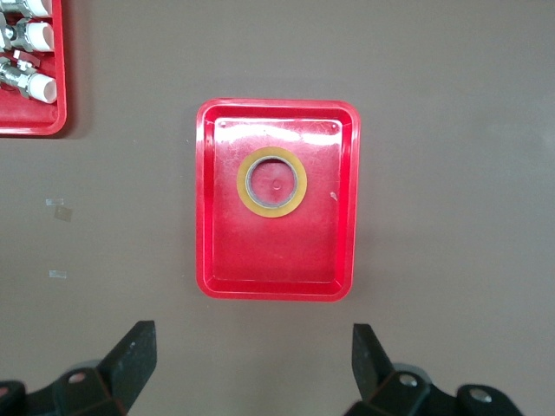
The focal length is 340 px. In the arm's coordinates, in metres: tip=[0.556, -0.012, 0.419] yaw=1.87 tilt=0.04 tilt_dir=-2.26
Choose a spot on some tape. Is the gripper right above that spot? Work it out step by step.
Tape: pixel (263, 208)
Spot straight below the gripper: (277, 223)
Offset right in the picture ≈ -0.021 m
Offset up in the picture ≈ 0.031 m
Picture right, in the arm's axes = (cos(yaw), sin(yaw)) = (cos(1.87), sin(1.87)) = (-0.295, 0.956)
Picture up, in the arm's axes = (-sin(yaw), cos(yaw)) = (-0.956, -0.295)
Move = offset right × picture right + offset up × picture up = -0.021 × (-0.295, 0.956) + 0.031 × (-0.956, -0.295) = (-0.023, -0.029) m
New position = tip + move = (0.556, -0.012) + (-0.023, -0.029) = (0.533, -0.041) m
Distance to move = √((-0.023)² + (-0.029)²) = 0.037 m
Lined up (within 0.02 m)? 0.037 ≥ 0.02, so no
